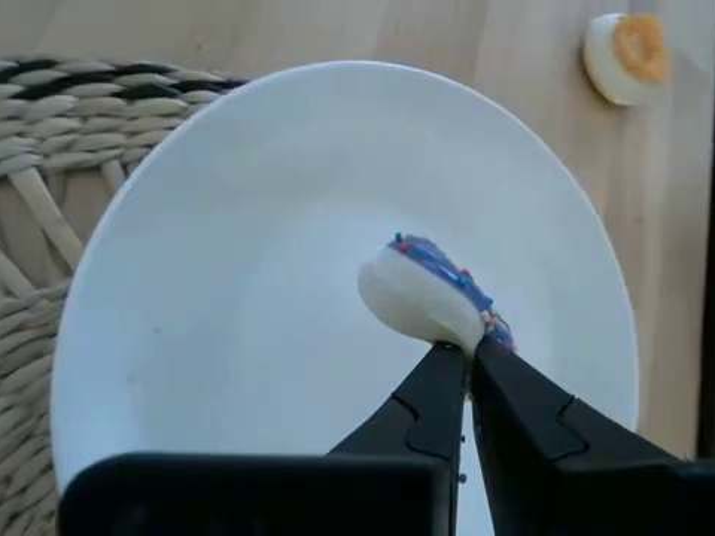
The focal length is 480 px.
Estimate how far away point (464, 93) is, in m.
0.18
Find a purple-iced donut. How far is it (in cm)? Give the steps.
Position in the image: (431, 291)
Edge pixels: (413, 337), (467, 270)
Span in the image = √((467 - 413)² + (337 - 270)²) = 86 px
Physical span ≈ 2.0 cm
Distance from the camera = focal length · physical span / span in the image = 480 · 2.0 / 86 = 11.2 cm
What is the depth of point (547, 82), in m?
0.25
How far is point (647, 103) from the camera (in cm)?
28.6
